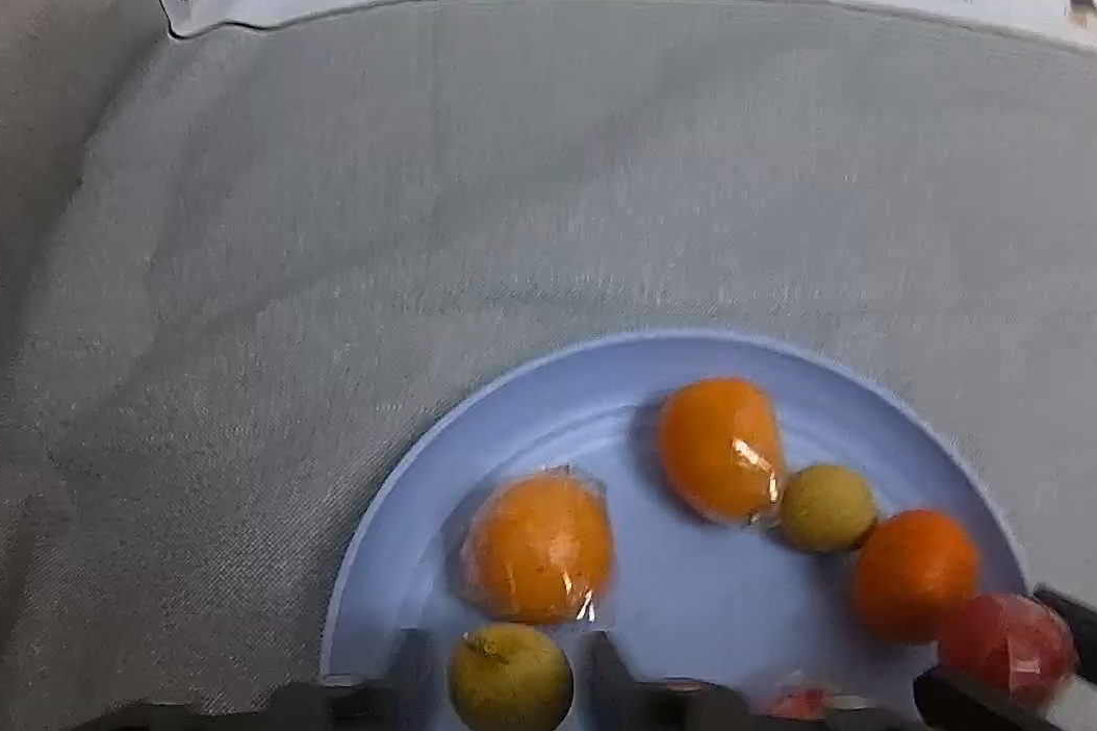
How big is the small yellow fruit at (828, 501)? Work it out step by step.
Physical size ~ 2.5 cm
Opposite edges: (828, 464), (828, 552)
Size in the image = 552 - 464 = 88 px
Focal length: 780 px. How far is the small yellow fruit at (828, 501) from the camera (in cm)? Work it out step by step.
Distance = focal length * physical size / size in the image = 780 * 2.5 / 88 = 22.2 cm
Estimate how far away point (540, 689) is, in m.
0.13
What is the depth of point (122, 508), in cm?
22.0
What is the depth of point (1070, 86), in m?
0.33
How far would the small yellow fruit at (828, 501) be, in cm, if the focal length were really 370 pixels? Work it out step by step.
Distance = focal length * physical size / size in the image = 370 * 2.5 / 88 = 10.5 cm
